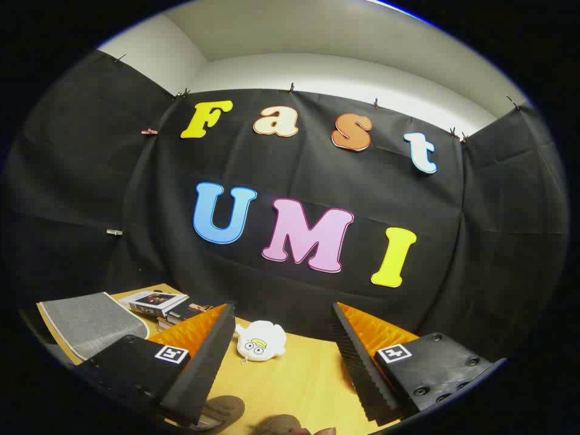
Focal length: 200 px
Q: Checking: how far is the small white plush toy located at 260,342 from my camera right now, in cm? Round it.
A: 46cm
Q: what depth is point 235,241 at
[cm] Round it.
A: 85cm
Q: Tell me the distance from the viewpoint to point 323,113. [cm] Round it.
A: 84cm
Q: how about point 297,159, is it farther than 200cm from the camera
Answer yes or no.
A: no
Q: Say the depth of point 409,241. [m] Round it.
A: 0.75m
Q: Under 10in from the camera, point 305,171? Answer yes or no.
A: no
